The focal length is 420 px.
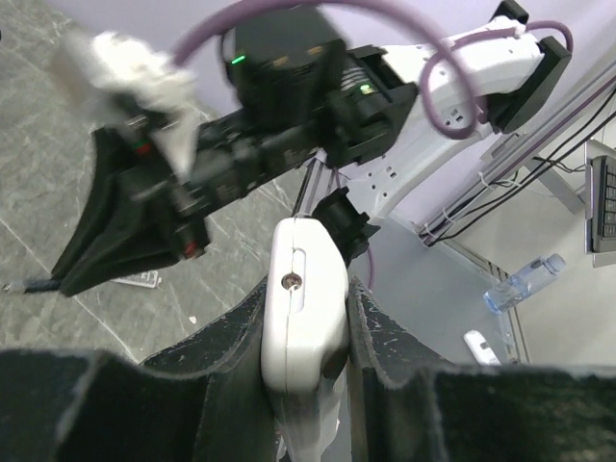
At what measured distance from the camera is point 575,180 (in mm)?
766

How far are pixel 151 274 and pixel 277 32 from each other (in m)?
0.361

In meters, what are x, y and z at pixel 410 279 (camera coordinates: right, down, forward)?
(0.198, 0.094, 0.788)

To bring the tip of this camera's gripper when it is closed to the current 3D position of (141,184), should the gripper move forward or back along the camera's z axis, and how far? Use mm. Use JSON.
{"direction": "forward", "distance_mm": 89}

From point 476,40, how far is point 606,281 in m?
1.022

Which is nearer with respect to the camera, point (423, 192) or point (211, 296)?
point (211, 296)

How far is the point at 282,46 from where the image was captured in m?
0.234

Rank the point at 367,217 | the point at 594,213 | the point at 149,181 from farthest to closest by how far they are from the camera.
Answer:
the point at 594,213 → the point at 367,217 → the point at 149,181

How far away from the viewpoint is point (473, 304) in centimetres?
85.5

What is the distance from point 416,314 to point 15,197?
60.8 cm

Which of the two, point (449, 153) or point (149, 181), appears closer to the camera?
point (149, 181)

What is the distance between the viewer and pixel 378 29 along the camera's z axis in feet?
2.259

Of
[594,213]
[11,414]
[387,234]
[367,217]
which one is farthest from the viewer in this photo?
[387,234]

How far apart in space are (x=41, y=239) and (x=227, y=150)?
0.313 m

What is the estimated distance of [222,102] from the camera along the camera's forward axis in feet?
2.686

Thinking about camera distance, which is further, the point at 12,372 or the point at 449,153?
the point at 449,153

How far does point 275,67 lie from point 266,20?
0.105 feet

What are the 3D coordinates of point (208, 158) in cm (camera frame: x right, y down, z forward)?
(-6.4, -4.7, 27.2)

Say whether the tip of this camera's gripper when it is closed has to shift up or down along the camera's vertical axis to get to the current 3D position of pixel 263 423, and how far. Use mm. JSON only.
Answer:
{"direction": "down", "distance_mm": 25}

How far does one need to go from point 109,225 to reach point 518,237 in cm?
104.7

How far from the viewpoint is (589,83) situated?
665mm

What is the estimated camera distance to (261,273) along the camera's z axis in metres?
0.603

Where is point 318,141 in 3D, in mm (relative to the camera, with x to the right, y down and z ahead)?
(8, -68, 316)

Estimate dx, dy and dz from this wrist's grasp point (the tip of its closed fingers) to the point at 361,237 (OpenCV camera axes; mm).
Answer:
(69, -10, 404)

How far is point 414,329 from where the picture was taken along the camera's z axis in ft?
2.306

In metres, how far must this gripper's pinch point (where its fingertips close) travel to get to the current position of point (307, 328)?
0.056

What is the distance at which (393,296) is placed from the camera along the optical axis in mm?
730
